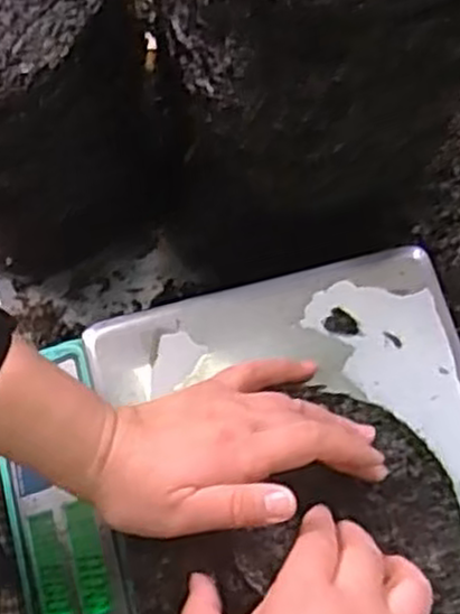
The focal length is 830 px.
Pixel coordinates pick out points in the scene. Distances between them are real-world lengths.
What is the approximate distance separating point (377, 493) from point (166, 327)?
161 millimetres

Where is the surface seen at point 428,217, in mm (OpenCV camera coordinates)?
(173, -79, 751)

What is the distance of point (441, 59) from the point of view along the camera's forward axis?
451 millimetres

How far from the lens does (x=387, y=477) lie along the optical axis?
0.502 m

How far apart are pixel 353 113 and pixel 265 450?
0.634 ft

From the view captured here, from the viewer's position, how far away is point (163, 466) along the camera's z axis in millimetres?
437

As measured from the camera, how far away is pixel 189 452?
0.443 metres

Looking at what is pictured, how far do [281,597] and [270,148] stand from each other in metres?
0.261

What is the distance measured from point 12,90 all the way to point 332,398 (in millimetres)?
260

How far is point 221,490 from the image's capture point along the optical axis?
16.98 inches

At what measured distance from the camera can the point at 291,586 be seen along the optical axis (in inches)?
15.77

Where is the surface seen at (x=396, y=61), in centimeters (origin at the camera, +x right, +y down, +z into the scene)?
(8.4, -12.6, 43.1)

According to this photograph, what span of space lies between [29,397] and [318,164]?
232 mm

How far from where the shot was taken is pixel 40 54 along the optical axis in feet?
1.484

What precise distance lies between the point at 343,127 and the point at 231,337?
0.485ft

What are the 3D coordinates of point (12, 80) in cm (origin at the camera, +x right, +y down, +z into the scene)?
(-12.1, -12.6, 44.7)

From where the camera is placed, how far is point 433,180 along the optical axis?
2.492ft

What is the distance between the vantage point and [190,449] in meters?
0.444
